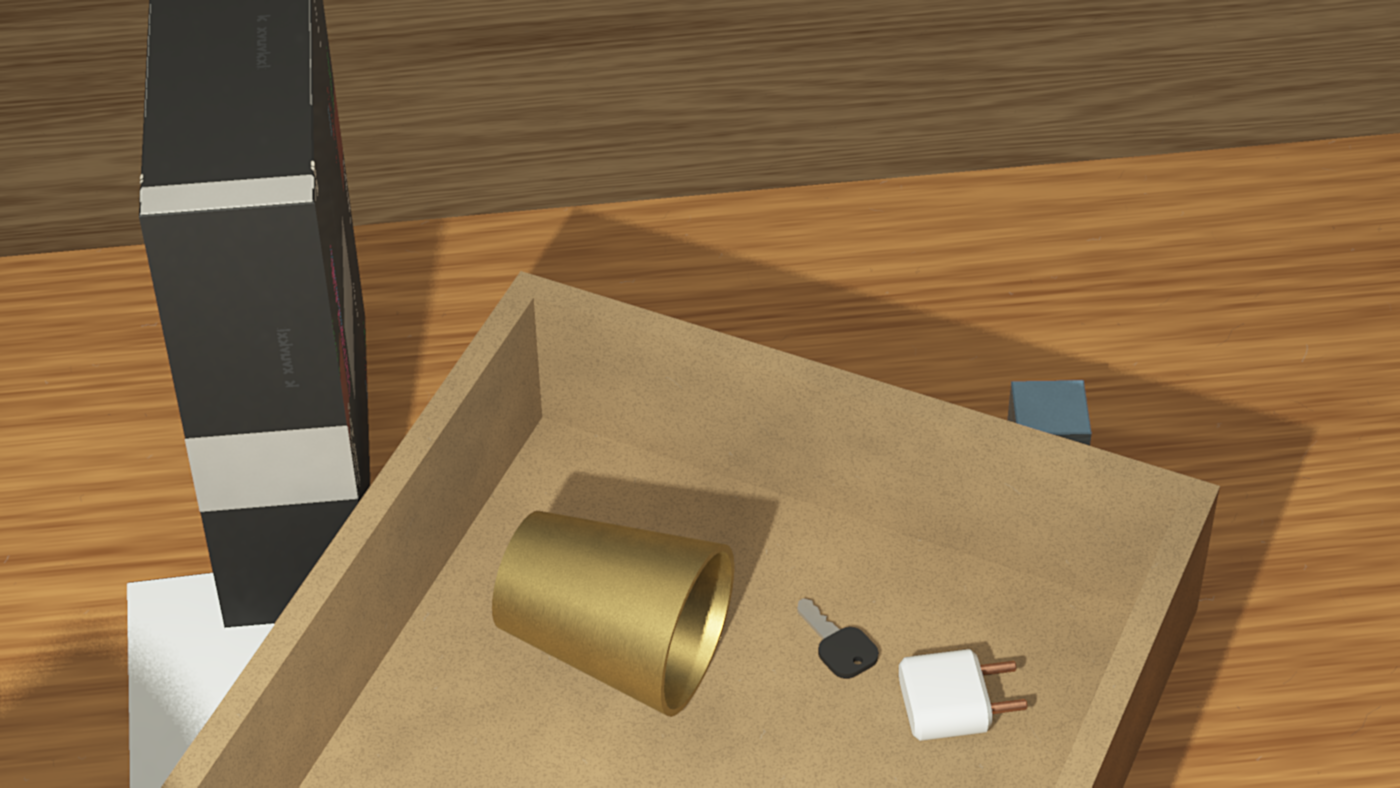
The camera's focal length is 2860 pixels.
1. From the camera, how far is the key near (840, 644)?
A: 2369 mm
B: 546 mm
C: 1137 mm
D: 262 mm
C
2. Depth estimate for the plug near (951, 694), please.
A: 2159 mm
B: 1103 mm
B
3. Give an estimate of the distance between the plug near (951, 694) and the box near (256, 286).
A: 310 mm
B: 184 mm
A
4. Not the pixel distance, the real one: how far is the key near (840, 644) from the cup near (617, 603)?
A: 65 mm
B: 106 mm
B
5. What depth would a depth sensor at the camera report for the box near (256, 286)?
A: 2876 mm
B: 4839 mm
C: 1710 mm
D: 1016 mm
D
6. Please report the distance between the lens and the cup near (617, 603).
A: 2318 mm
B: 4980 mm
C: 1079 mm
D: 10697 mm
C
